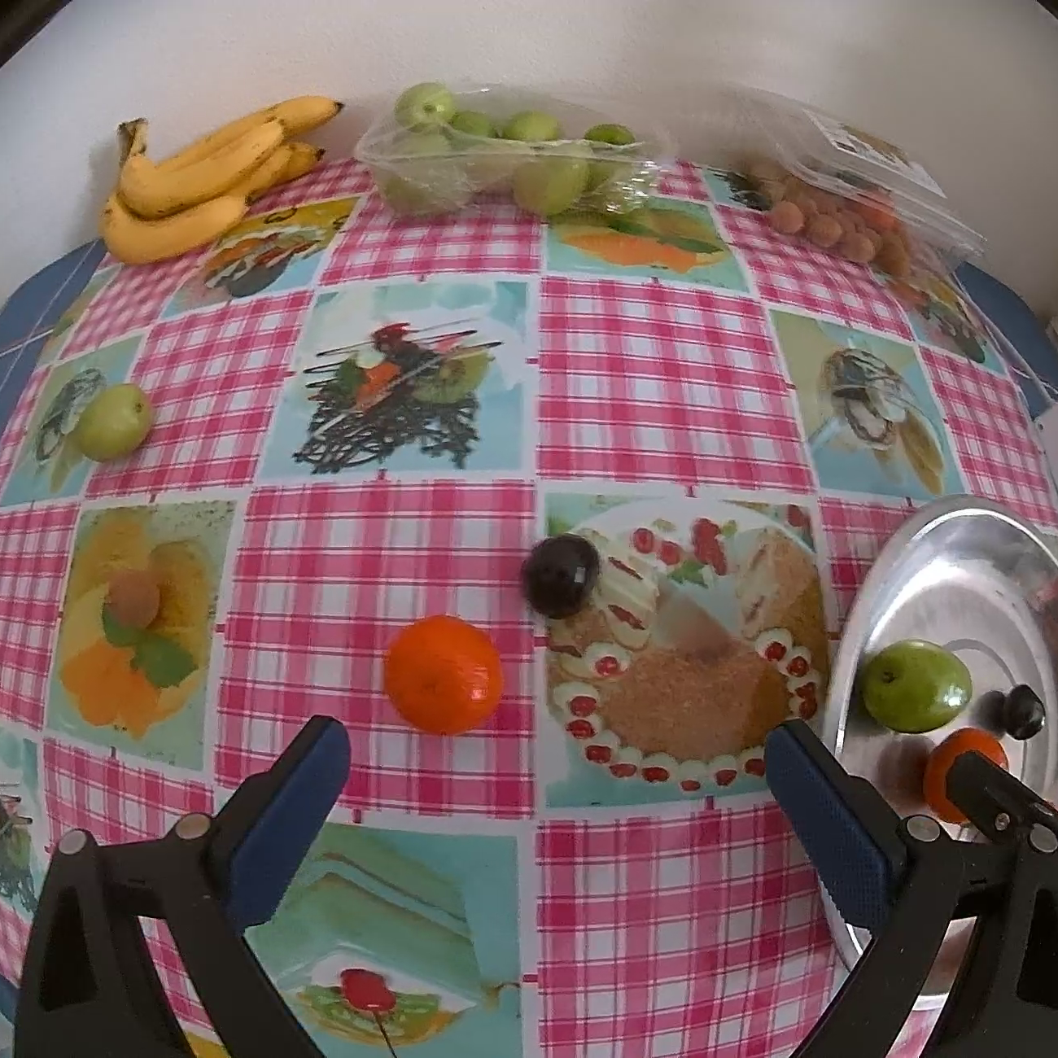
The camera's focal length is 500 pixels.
What gripper opening do I need for the dark plum @ x=561, y=576?
Roughly 0.9 in
How far does the camera sit from the dark plum @ x=561, y=576?
Roughly 6.1 in
